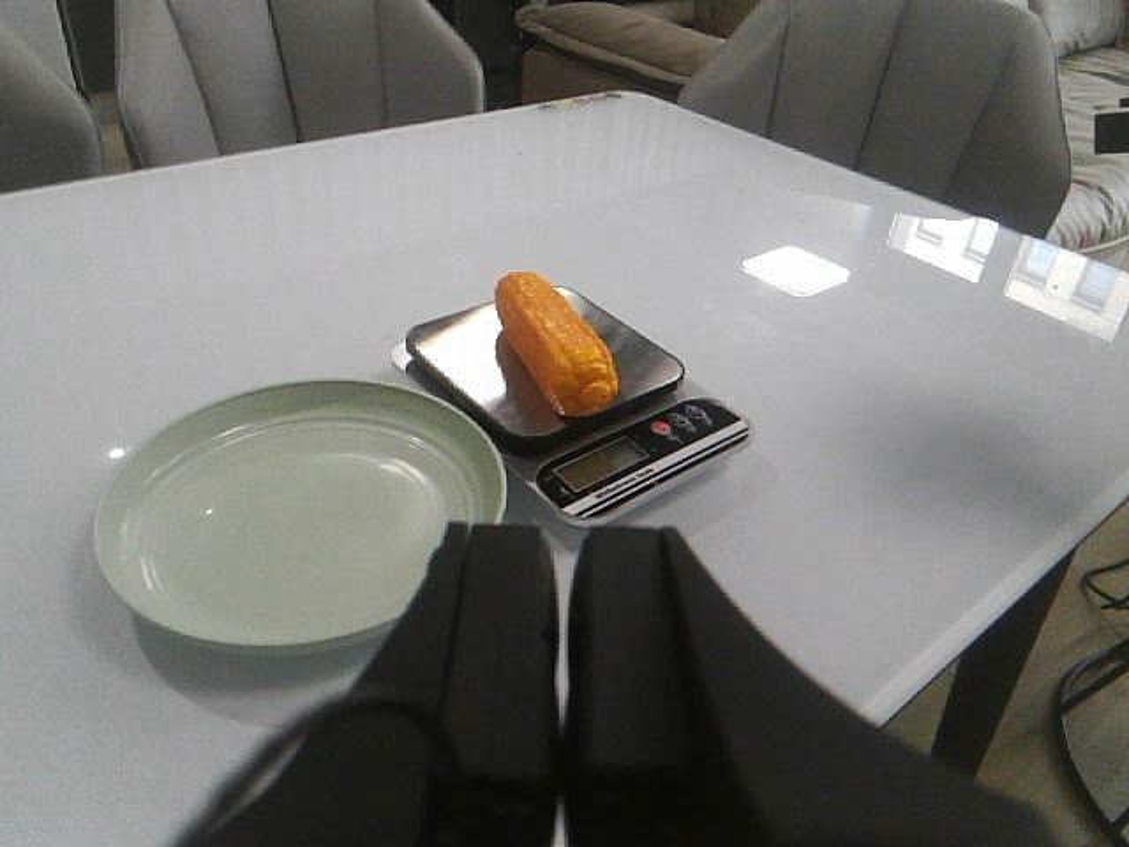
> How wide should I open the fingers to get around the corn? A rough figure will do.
4 centimetres
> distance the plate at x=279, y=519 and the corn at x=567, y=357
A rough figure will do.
17 centimetres
